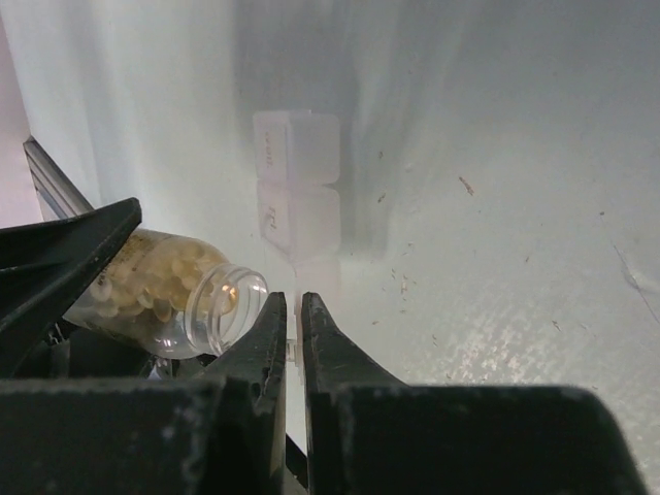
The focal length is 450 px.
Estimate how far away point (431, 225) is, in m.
0.165
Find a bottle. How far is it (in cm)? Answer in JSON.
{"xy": [174, 301], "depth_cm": 16.9}
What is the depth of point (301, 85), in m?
0.187
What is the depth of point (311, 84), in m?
0.183
